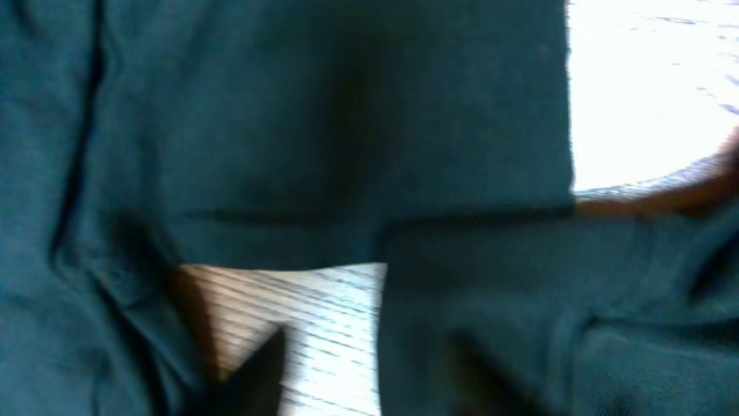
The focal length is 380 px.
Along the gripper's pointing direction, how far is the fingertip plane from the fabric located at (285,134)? 0.038 meters
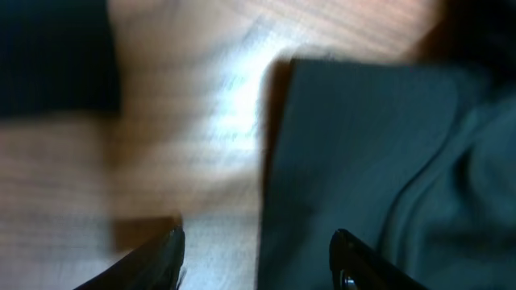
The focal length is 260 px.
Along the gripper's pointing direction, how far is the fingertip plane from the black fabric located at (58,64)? 0.011 meters
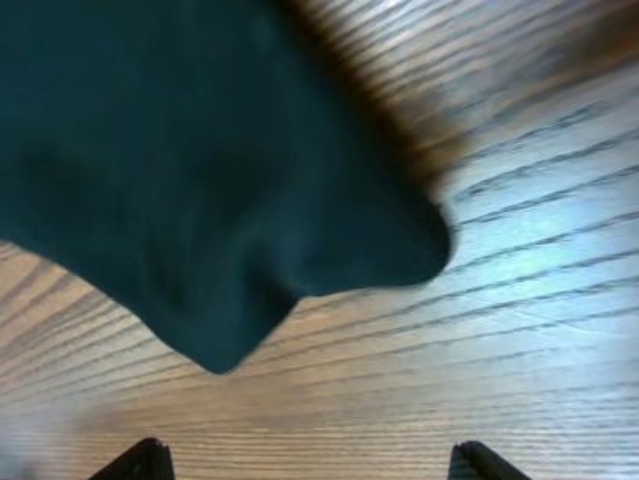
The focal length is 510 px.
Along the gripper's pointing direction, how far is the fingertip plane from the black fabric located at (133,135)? 0.091 meters
